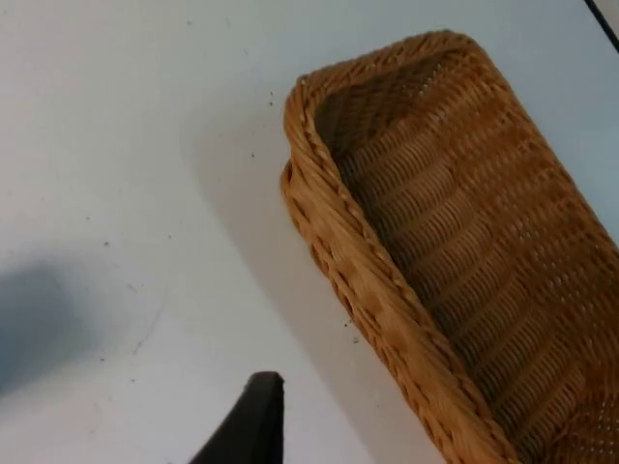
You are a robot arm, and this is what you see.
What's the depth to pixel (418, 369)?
300 millimetres
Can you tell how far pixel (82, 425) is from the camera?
254 millimetres
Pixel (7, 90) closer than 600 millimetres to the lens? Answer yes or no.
Yes
